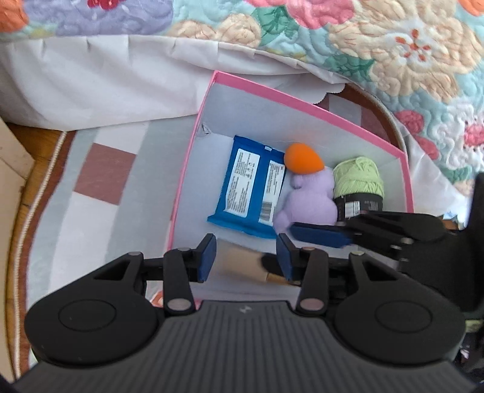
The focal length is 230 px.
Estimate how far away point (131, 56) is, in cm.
18.8
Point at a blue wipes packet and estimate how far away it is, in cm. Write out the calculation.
Location: (250, 187)
Opposite edges: (224, 179), (279, 197)
Span in the image = √((279 - 224)² + (197 - 179)²) = 58 px
Physical span ≈ 6.9 cm
Depth = focal length × physical span / span in the image = 230 × 6.9 / 58 = 27.4 cm
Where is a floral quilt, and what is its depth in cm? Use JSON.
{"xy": [393, 54], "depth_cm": 16.6}
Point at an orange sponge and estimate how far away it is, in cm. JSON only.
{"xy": [302, 159], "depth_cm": 27.6}
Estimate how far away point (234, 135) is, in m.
0.30
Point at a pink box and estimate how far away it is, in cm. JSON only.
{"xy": [302, 104], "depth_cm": 22.7}
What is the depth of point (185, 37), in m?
0.20
